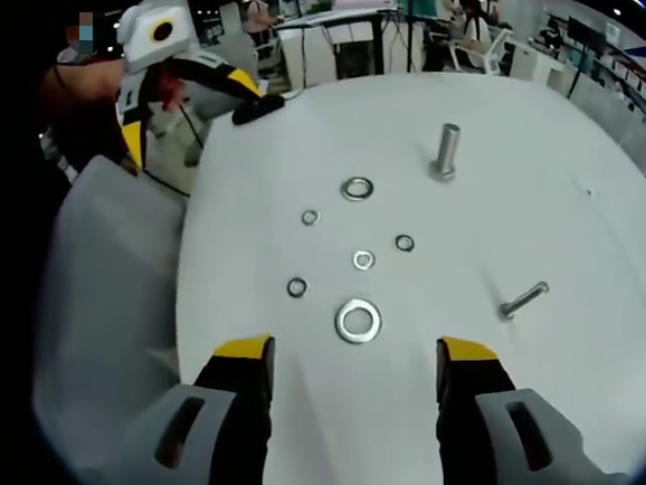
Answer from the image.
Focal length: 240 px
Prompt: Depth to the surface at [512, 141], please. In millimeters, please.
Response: 265

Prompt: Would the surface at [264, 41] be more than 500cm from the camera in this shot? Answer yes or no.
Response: No.

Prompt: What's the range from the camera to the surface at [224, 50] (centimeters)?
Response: 95.9

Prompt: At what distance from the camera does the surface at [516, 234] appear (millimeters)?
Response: 184

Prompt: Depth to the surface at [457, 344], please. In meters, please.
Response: 0.086

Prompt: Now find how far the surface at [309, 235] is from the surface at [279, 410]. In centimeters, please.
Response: 15.9

